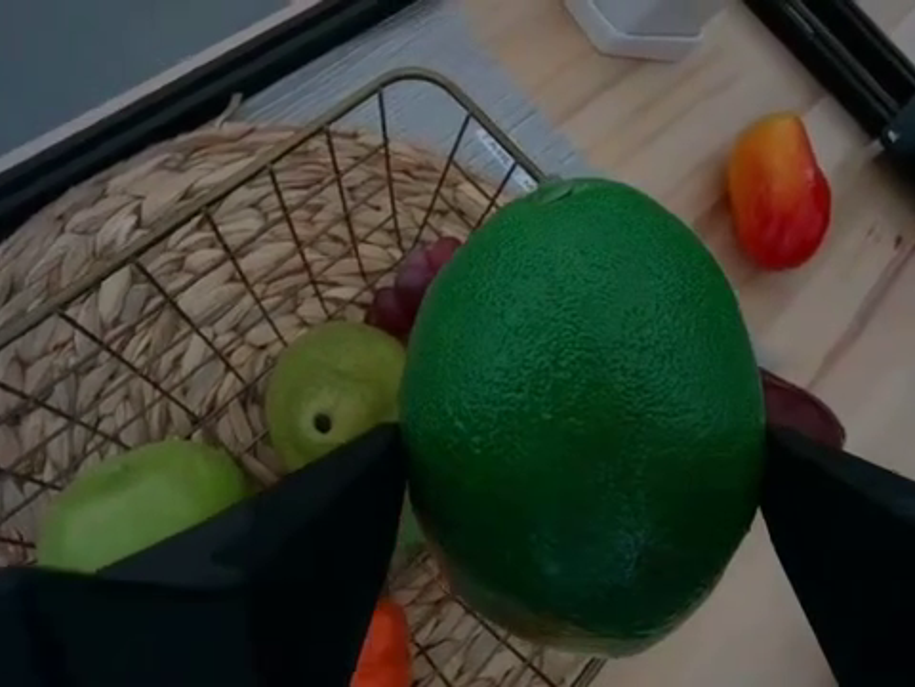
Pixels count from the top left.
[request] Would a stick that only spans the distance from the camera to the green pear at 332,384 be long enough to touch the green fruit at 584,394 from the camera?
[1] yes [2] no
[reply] 1
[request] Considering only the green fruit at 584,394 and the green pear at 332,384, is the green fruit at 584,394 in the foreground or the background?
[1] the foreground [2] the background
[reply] 1
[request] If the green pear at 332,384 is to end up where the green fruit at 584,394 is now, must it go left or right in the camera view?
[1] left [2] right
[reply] 2
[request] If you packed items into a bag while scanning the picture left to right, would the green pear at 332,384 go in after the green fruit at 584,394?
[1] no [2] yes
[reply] 1
